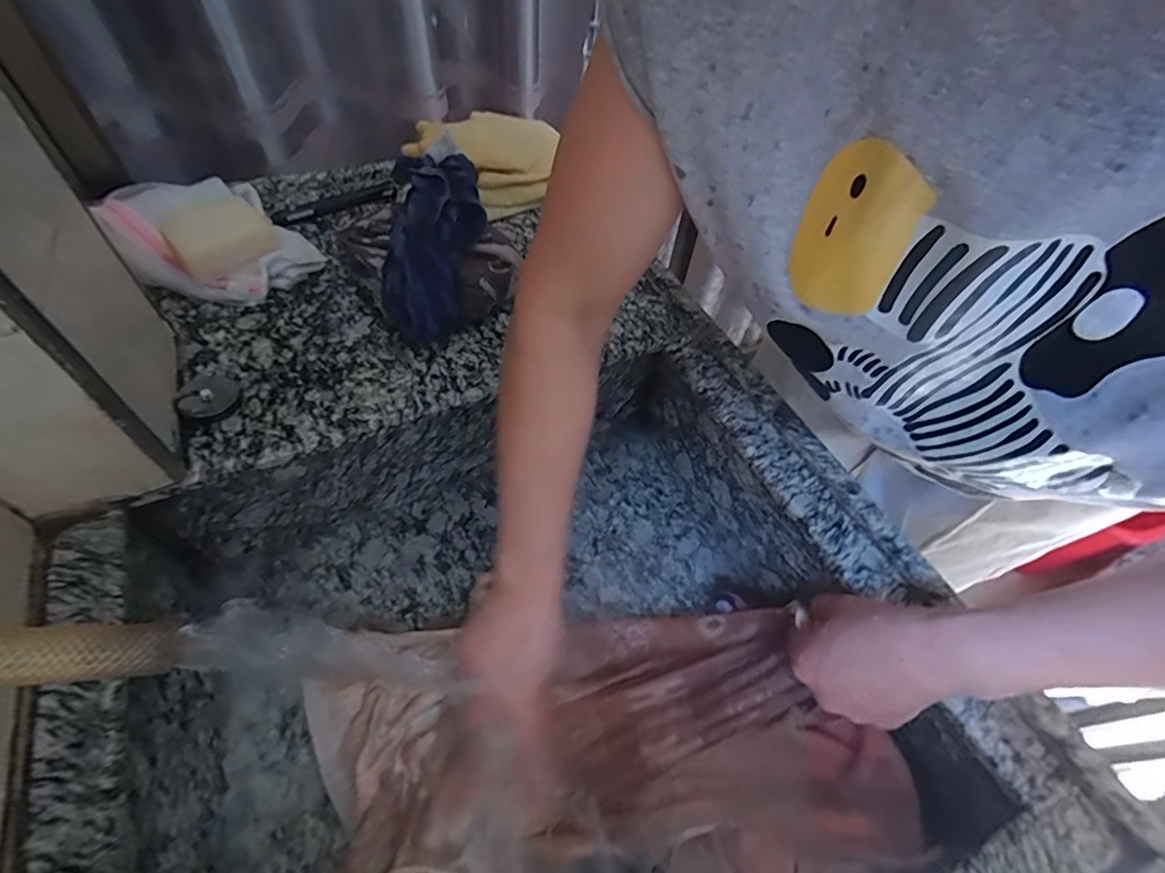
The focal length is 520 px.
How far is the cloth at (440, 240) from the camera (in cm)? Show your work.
Endpoints: (449, 137), (421, 345)
True size ≈ 19.1 cm
Size in pixels = √((449 − 421)² + (345 − 137)²) = 210 px
Distance = focal length × true size / size in pixels = 520 × 19.1 / 210 = 47.3 cm
